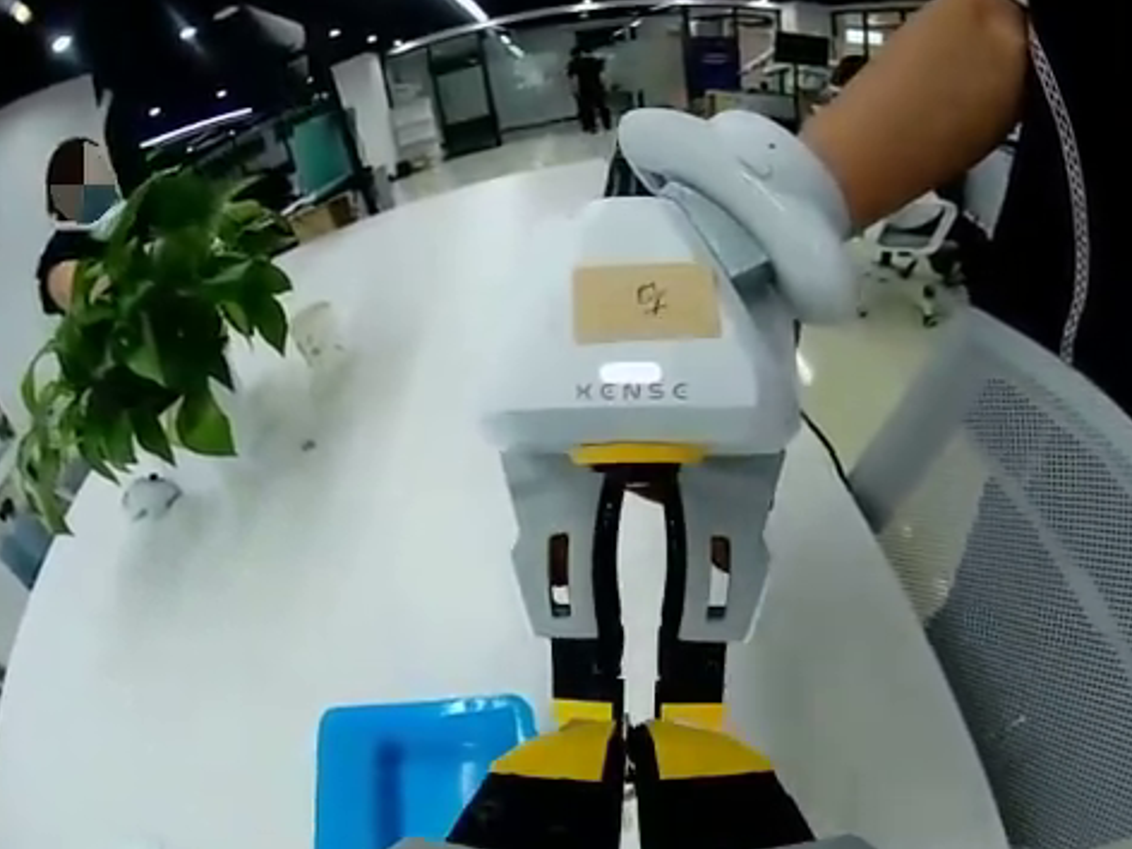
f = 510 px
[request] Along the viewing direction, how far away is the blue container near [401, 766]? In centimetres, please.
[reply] Relative to the camera, the blue container near [401, 766] sits at a depth of 24.5 centimetres.
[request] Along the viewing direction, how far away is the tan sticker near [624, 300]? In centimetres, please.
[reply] Relative to the camera, the tan sticker near [624, 300] sits at a depth of 8.4 centimetres.
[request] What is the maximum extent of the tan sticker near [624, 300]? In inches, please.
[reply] The overall length of the tan sticker near [624, 300] works out to 1.0 inches.
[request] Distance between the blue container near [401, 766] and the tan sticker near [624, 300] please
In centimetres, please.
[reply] The real-world distance between the blue container near [401, 766] and the tan sticker near [624, 300] is approximately 28.4 centimetres.
